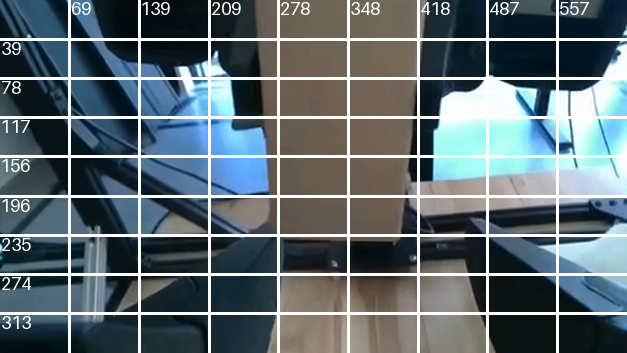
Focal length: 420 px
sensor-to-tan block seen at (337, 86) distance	8.1 centimeters.
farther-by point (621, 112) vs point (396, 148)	233.3 centimeters.
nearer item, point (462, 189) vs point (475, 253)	Point (475, 253).
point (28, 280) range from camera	66.6 centimeters.
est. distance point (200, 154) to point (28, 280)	216.8 centimeters.
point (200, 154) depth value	279.1 centimeters.
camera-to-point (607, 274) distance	49.7 centimeters.
